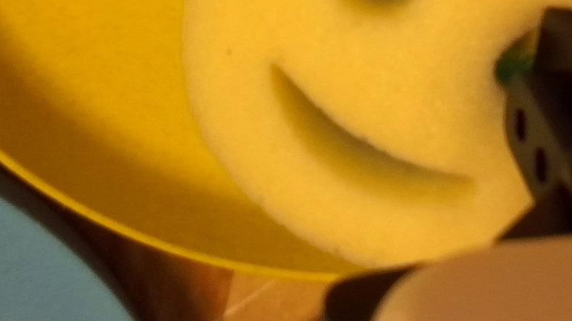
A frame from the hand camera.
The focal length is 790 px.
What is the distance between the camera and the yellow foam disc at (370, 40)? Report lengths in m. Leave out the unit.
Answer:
0.152
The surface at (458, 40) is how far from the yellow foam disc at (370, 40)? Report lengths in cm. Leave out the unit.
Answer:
1.7
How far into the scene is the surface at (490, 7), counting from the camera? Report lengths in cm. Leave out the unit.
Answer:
14.7
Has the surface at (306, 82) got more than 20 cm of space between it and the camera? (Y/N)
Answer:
N.
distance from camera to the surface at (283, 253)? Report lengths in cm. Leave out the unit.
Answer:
22.1
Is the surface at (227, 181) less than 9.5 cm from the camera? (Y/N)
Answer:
N.
